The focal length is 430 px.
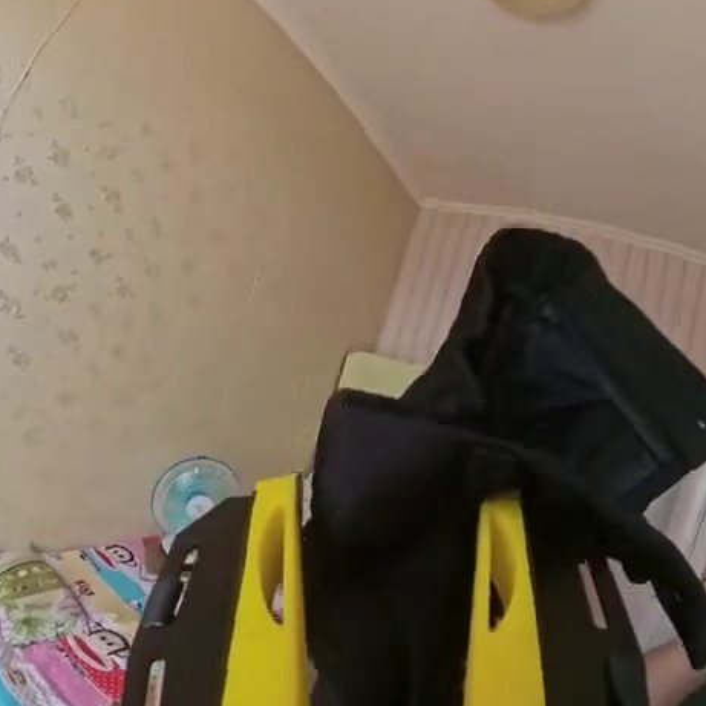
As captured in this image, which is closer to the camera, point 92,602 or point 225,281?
point 92,602

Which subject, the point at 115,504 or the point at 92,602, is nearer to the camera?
the point at 92,602

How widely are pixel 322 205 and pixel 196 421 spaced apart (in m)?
1.185

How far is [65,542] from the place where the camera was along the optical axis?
1205 millimetres

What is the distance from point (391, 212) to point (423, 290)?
1.713 ft

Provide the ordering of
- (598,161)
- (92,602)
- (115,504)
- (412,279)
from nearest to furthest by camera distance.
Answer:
(92,602)
(115,504)
(598,161)
(412,279)

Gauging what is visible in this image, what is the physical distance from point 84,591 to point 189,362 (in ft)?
2.960

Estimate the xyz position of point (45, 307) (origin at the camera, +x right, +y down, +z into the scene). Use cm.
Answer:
(-91.5, -19.9, 114.7)

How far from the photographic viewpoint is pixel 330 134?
6.888 feet

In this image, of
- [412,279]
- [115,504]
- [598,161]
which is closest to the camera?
[115,504]

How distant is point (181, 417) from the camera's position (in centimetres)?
162.2

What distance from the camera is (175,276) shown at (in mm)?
1539

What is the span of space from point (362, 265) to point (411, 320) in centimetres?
45.9

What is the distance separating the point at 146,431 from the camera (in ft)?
4.901

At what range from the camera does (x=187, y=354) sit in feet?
5.338

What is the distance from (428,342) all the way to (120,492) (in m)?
1.841

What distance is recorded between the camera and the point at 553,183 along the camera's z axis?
2216 mm

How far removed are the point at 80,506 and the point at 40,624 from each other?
495 millimetres

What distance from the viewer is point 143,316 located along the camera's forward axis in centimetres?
144.9

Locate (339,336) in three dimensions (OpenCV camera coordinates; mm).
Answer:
(-76, -95, 2422)

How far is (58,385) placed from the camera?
1202 millimetres

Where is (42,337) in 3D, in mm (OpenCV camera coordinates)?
(-932, -110, 1147)

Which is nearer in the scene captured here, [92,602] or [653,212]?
[92,602]
